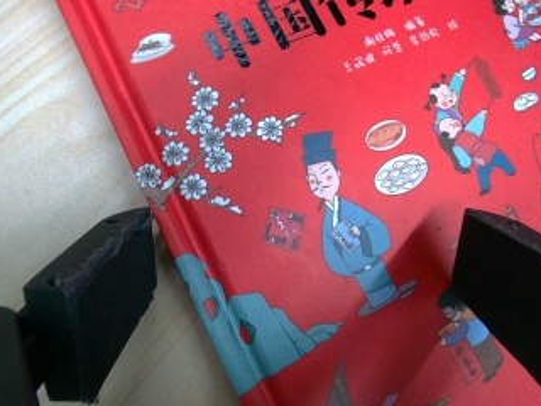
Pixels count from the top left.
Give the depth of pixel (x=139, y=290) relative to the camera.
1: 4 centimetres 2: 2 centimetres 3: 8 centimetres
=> 3
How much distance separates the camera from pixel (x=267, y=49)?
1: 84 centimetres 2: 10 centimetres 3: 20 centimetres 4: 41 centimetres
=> 2
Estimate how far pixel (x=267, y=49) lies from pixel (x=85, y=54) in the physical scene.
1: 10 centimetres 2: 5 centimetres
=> 2
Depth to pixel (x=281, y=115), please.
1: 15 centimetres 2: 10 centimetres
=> 2
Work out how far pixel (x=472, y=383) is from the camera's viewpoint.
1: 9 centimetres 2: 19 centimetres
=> 1
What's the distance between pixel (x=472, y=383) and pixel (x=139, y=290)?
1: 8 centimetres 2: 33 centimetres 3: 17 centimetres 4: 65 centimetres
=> 1
